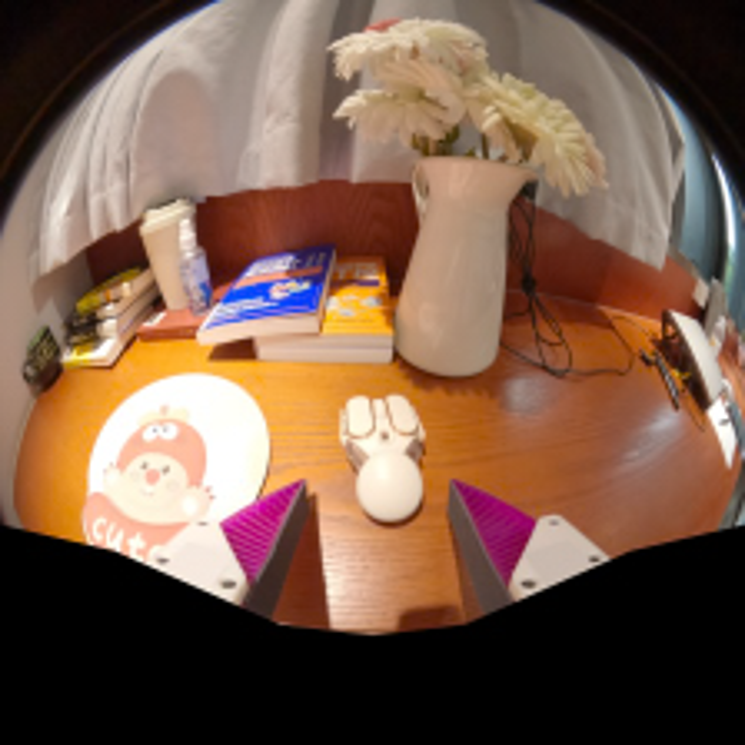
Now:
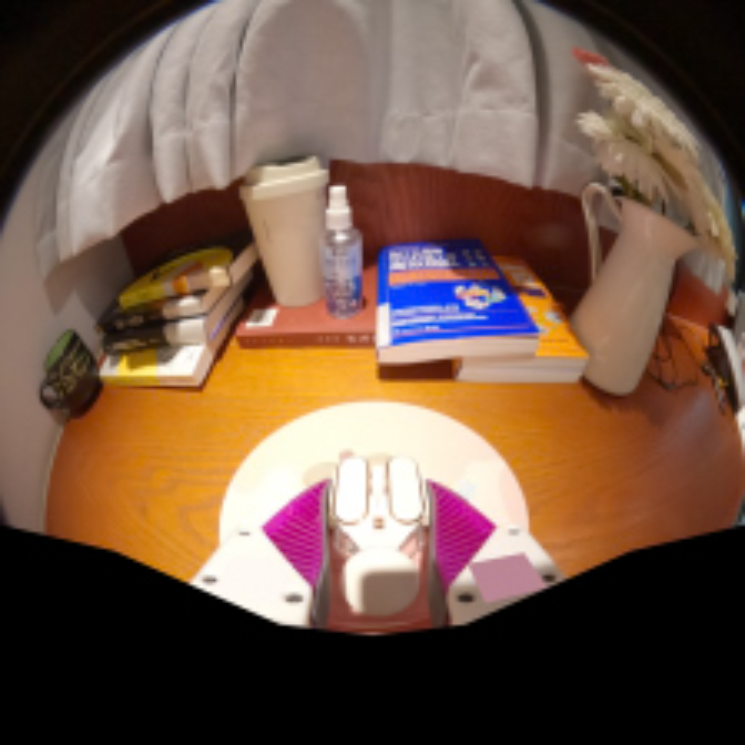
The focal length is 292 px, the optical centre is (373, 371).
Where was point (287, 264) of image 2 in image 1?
[166, 278]
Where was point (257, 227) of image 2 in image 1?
[149, 254]
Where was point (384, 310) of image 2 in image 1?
[216, 307]
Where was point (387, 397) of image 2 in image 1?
[203, 371]
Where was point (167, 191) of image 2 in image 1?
[94, 233]
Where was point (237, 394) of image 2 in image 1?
[128, 371]
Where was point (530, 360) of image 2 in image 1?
[319, 338]
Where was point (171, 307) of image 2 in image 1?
[101, 310]
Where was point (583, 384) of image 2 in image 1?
[401, 364]
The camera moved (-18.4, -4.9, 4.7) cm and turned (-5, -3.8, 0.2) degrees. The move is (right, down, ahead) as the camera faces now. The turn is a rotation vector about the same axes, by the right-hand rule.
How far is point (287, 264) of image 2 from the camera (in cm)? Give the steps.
Match in image 1: (166, 278)
Lens distortion: too large to triangulate
Estimated depth ≈ 28.0 cm
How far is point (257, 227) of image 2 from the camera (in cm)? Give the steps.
Match in image 1: (149, 254)
Lens distortion: too large to triangulate
Estimated depth ≈ 24.8 cm
